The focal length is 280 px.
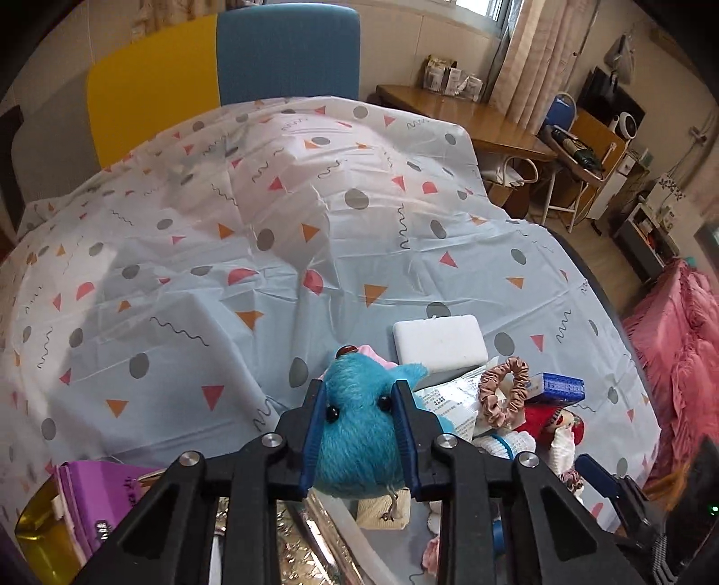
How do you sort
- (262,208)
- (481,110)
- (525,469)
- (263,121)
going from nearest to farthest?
(525,469)
(262,208)
(263,121)
(481,110)

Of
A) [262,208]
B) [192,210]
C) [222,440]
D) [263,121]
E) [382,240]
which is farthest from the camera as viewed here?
[263,121]

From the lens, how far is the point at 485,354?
27.4 cm

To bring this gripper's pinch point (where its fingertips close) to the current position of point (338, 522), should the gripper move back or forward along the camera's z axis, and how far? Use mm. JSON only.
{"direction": "forward", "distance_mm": 52}

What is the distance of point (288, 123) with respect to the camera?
40.4 centimetres

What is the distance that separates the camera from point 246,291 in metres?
0.292

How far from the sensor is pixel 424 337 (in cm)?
27.5

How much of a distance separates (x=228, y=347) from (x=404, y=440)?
0.685 ft

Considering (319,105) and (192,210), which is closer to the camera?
(192,210)

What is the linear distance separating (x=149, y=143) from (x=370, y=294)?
26.83 inches

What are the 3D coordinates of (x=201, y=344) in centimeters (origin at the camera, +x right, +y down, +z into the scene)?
(-16.0, 3.1, 25.2)

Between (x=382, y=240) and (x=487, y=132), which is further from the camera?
(x=487, y=132)

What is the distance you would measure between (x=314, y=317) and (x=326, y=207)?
5.09 inches

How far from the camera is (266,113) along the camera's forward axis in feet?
1.412

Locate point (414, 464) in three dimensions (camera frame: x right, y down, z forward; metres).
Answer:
(0.017, 0.044, 0.072)

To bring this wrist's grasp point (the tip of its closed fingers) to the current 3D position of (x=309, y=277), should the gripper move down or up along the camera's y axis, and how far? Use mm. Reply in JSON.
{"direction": "up", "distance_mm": 73}

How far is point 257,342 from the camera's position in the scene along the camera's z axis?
0.264m

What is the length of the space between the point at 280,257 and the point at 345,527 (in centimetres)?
30.3

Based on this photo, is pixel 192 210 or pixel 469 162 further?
pixel 469 162

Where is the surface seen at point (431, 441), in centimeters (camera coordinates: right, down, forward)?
(2.4, 4.0, 7.9)

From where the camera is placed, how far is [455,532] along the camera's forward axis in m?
0.043

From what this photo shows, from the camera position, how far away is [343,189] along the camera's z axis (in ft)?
1.017

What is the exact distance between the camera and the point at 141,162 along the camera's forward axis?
43.9 cm

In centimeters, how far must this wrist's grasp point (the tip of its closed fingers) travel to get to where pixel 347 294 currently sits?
16.2

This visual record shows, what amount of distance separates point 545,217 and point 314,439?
170.3cm

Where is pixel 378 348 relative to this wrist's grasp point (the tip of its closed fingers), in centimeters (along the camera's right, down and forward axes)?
(2.3, 0.0, 15.1)

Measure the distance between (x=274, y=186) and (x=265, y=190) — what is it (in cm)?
1.5
